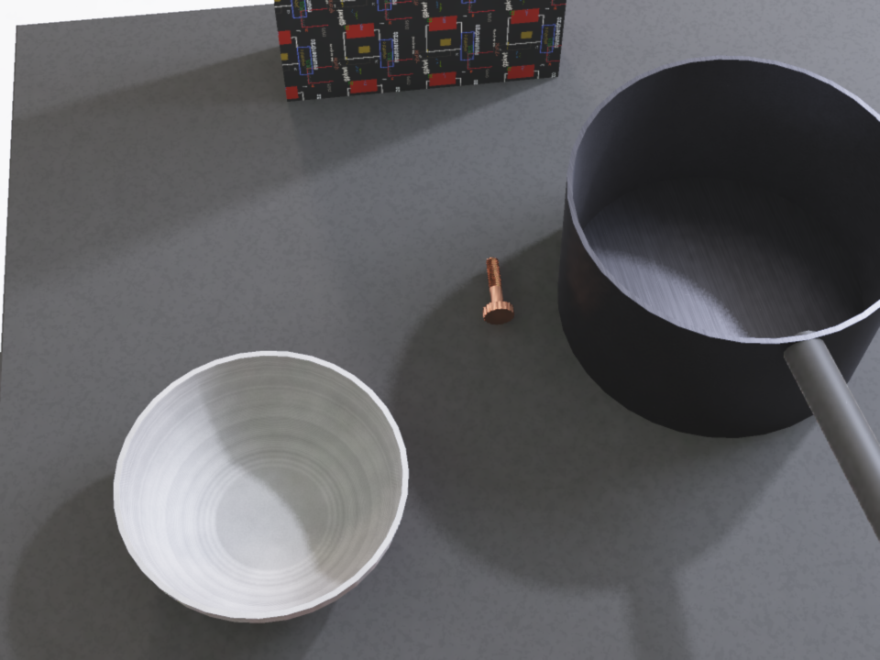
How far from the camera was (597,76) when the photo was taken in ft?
3.287

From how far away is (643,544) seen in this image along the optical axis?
82.1 cm

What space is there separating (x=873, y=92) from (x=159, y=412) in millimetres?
536

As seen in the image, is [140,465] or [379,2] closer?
[140,465]

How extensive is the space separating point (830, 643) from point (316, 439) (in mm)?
310

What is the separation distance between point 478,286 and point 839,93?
24.6 cm

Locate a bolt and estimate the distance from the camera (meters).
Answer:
(497, 305), 0.882 meters

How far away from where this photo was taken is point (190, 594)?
2.537 feet

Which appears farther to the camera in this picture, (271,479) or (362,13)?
(362,13)

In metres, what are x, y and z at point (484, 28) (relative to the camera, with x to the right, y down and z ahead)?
(0.029, -0.198, 0.950)

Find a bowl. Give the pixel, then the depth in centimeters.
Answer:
(261,486), 83.5 centimeters

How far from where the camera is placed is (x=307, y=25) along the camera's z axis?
0.928 m

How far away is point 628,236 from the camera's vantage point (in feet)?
3.041

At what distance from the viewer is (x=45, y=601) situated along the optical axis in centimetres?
80.2

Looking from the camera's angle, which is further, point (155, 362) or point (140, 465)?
point (155, 362)

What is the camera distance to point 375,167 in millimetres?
960

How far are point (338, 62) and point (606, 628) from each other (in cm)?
41.3

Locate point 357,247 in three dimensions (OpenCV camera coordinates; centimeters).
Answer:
(-5.3, -5.3, 92.7)

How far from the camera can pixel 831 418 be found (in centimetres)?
72.6
